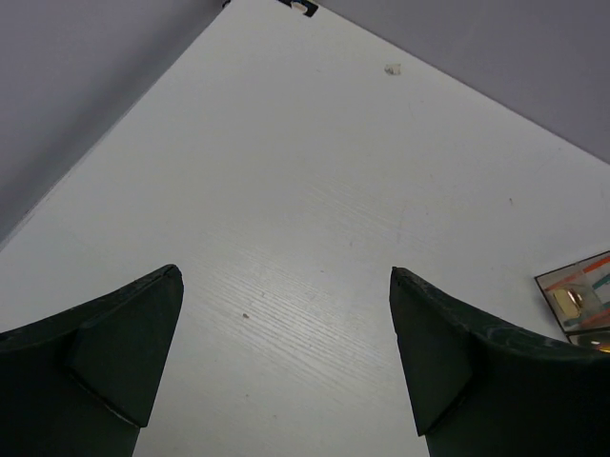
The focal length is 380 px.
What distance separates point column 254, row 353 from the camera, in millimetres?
391 millimetres.
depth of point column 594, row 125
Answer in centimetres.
56.9 centimetres.
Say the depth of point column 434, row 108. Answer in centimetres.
57.0 centimetres.
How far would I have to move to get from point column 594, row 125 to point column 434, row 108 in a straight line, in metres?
0.249 metres.
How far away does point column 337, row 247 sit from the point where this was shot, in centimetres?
45.3 centimetres.
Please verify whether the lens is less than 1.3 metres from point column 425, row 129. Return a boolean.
True
